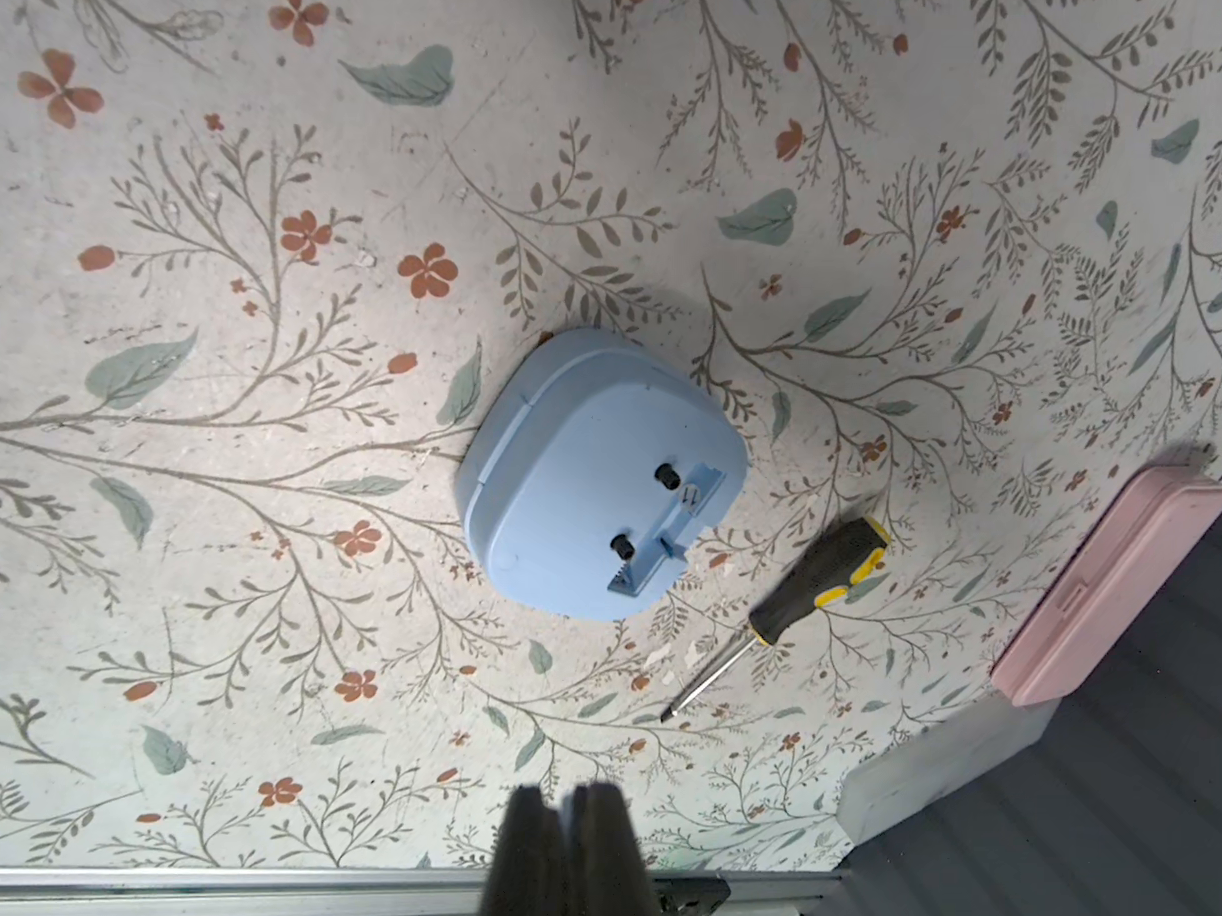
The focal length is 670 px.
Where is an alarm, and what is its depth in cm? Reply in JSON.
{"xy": [601, 472], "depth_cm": 21.5}
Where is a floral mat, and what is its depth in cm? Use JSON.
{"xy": [117, 359], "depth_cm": 18.0}
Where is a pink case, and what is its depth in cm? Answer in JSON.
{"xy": [1109, 589], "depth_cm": 47.4}
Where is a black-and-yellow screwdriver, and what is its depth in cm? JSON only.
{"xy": [791, 603], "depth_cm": 34.9}
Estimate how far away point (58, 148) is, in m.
0.153
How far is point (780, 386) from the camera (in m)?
0.283
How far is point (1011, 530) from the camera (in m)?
0.431
